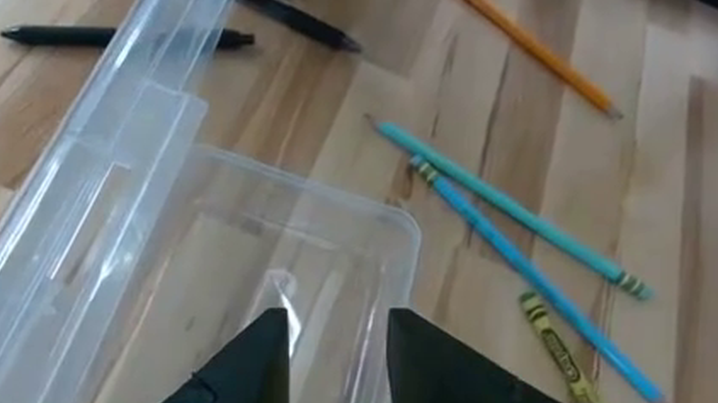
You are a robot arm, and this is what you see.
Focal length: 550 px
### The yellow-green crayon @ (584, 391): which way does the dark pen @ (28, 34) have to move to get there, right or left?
Right

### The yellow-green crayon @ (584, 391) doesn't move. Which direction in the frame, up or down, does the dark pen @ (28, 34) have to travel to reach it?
Down

